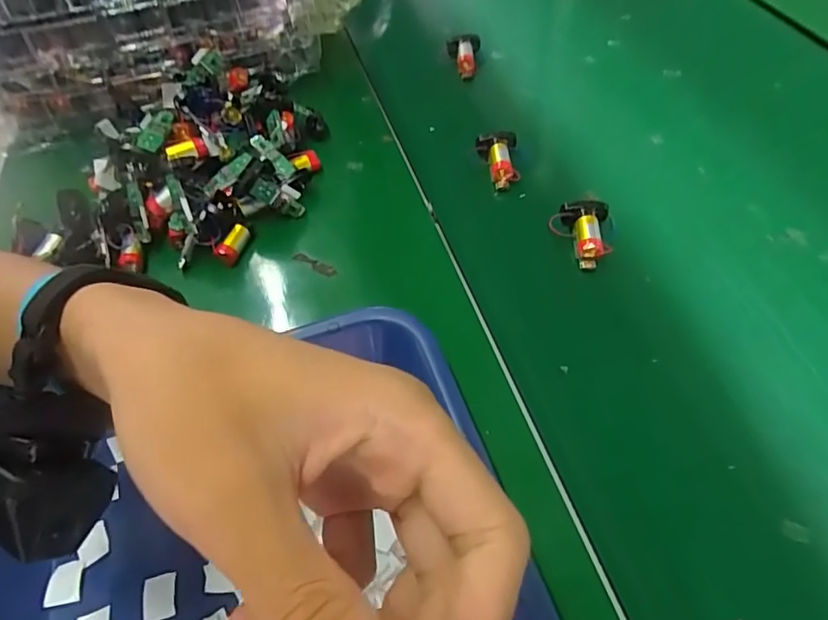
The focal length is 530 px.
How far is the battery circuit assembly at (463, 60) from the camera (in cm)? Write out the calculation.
Edge pixels: (464, 34), (464, 81)
Actual span ~ 4.6 cm
Span in the image = 81 - 34 = 47 px
Distance = focal length * actual span / span in the image = 530 * 4.6 / 47 = 51.9 cm
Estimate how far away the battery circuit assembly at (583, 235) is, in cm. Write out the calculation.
Edge pixels: (583, 199), (583, 271)
Actual span ~ 5.0 cm
Span in the image = 271 - 199 = 72 px
Distance = focal length * actual span / span in the image = 530 * 5.0 / 72 = 36.8 cm
